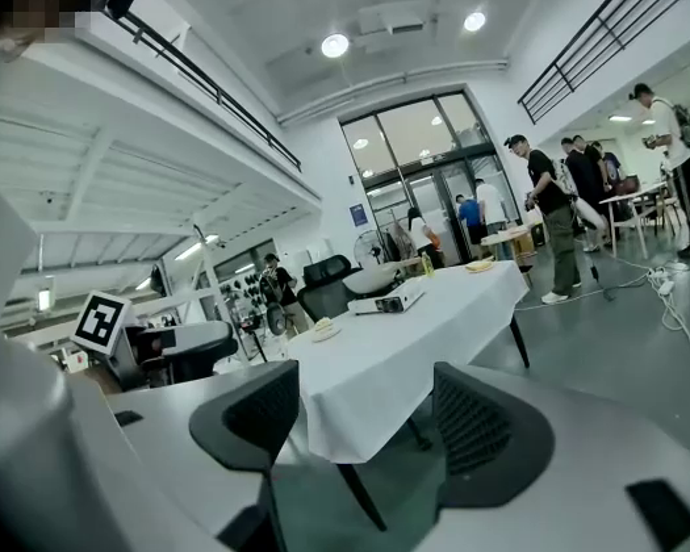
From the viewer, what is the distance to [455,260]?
417.0 centimetres

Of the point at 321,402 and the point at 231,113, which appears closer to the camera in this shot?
the point at 321,402

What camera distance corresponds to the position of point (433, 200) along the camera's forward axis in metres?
4.133

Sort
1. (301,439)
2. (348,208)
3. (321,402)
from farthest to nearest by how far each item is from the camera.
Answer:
(348,208), (301,439), (321,402)

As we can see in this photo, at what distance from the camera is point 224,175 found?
2.253 metres

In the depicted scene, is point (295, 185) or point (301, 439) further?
point (295, 185)

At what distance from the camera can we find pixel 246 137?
1.783m

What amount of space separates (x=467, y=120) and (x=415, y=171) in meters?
2.150

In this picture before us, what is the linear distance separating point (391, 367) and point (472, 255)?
4418mm

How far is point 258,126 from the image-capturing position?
270.1cm

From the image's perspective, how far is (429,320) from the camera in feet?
2.178

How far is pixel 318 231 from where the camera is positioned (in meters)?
4.444

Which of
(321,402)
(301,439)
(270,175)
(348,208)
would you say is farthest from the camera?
(348,208)

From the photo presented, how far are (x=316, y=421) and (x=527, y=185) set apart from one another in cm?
574.5

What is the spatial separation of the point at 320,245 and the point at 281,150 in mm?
2115

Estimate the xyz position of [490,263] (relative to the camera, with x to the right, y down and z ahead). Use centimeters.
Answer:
(81.2, -6.1, 94.3)

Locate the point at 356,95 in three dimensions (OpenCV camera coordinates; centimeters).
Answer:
(17.0, -416.6, 360.2)

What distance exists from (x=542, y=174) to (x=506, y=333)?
1.512 metres

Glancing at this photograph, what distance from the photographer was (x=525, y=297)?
1742mm

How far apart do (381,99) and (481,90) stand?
266.4 centimetres

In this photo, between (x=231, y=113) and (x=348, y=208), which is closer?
(x=231, y=113)

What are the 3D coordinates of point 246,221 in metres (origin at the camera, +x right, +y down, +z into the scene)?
(-2.182, -1.168, 4.122)

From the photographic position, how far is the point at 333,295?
1.355 m
